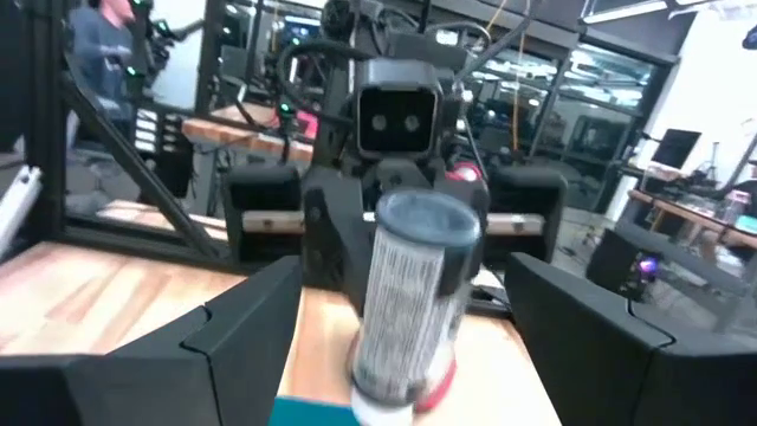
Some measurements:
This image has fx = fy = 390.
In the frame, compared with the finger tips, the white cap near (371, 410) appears lower.
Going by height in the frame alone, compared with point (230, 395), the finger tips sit higher.
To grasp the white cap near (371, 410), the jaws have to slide left.
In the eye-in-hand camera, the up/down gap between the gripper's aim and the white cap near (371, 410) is 62 millimetres down.
